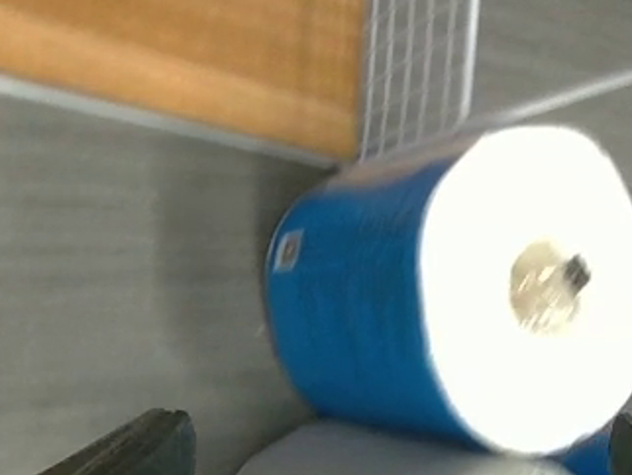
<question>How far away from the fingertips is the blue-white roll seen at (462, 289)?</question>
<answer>8.9 centimetres.</answer>
